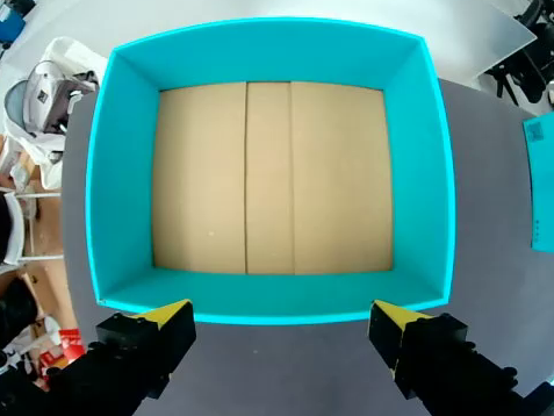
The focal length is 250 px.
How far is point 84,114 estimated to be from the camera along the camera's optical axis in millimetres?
345

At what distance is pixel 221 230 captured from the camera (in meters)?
0.333

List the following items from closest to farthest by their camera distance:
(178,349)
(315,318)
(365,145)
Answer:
(178,349) < (315,318) < (365,145)

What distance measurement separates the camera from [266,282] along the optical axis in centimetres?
29.5

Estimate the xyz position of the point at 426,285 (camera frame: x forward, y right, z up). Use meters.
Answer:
(0.232, 0.170, -0.087)

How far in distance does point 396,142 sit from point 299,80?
16.8 cm

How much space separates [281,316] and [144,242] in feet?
0.754

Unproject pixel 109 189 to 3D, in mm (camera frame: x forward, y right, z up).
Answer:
(236, -193, 21)

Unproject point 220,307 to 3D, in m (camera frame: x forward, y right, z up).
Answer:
(0.217, -0.055, -0.094)

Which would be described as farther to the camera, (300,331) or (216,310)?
(300,331)

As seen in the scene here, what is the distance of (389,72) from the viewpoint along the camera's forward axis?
27.8 centimetres

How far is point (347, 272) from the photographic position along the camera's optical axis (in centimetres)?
32.8

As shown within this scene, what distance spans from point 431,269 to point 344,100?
0.853 feet

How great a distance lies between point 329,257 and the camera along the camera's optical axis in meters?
0.329

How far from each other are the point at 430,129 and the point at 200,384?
20.14 inches

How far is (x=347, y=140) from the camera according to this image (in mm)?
331

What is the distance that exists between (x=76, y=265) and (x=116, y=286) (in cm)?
22.2

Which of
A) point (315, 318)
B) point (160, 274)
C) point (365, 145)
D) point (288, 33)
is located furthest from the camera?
point (365, 145)

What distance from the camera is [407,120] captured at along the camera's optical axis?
0.272 meters

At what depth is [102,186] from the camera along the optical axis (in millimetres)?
223

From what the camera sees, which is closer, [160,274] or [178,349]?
[178,349]

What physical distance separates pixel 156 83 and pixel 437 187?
0.401 meters

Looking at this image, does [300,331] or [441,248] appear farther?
[300,331]
